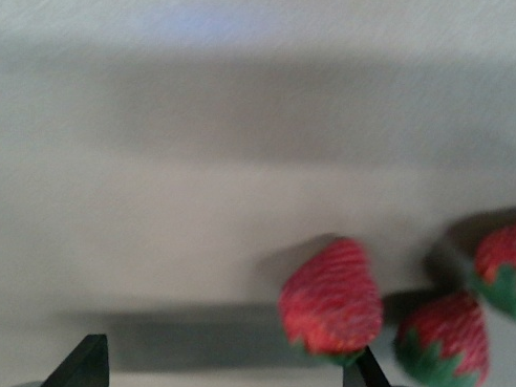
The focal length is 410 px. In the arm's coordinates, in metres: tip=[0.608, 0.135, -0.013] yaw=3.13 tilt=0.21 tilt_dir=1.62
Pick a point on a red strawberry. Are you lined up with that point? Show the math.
Red strawberry: at (441, 344)
Where the gripper would land: (229, 346)
Gap right in the image: about 0.073 m
Gap up in the image: about 0.018 m
Image right, in the arm's axes = (cos(yaw), sin(yaw)) = (cos(3.13), sin(3.13)) = (-1.000, 0.012)
Image up, in the arm's axes = (-sin(yaw), cos(yaw)) = (-0.012, -1.000)
Move = gap right * image right + gap up * image up = 0.073 * (-1.000, 0.012) + 0.018 * (-0.012, -1.000) = (-0.073, -0.017) m
New position = tip + move = (0.608, 0.135) + (-0.073, -0.017) = (0.535, 0.118) m
Distance to move = sqrt((-0.073)^2 + (-0.017)^2) = 0.075 m
Lined up (within 0.02 m)? 0.075 >= 0.02, so no
